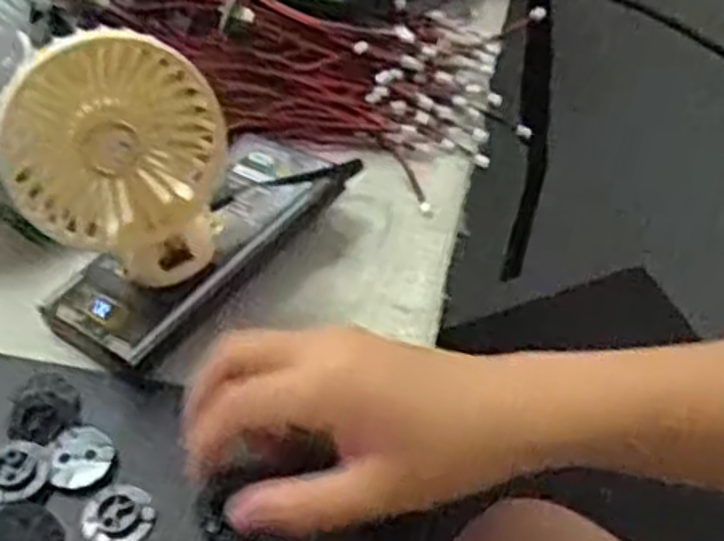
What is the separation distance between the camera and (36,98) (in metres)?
0.367

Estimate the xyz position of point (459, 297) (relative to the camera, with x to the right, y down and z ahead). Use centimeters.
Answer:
(11.1, 3.1, 111.8)

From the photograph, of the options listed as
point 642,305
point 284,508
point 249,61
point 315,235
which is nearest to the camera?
point 284,508

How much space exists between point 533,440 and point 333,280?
0.157 metres

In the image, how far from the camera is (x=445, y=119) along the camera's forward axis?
55.0cm

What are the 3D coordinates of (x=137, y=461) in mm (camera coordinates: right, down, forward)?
(-92, 79, 399)

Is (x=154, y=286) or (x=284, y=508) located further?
(x=154, y=286)

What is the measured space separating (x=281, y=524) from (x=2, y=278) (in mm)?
225

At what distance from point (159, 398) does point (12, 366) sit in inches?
2.86

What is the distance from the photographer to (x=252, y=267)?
463 millimetres

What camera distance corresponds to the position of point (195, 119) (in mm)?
416

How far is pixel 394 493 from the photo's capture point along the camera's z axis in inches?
13.48

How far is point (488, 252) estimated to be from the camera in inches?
42.35

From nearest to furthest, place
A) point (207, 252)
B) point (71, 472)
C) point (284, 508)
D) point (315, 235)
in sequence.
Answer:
point (284, 508), point (71, 472), point (207, 252), point (315, 235)

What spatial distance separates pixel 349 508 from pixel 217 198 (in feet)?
0.553

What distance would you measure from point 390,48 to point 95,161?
220 millimetres

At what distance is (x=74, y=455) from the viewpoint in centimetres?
39.9

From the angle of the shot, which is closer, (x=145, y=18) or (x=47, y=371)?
(x=47, y=371)

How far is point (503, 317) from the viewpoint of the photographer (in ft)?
3.711

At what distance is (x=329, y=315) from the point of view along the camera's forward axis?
1.521 feet

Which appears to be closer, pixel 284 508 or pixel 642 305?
pixel 284 508

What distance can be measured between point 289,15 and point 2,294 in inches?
8.91

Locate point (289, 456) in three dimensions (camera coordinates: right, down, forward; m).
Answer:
(-0.028, 0.073, 0.383)
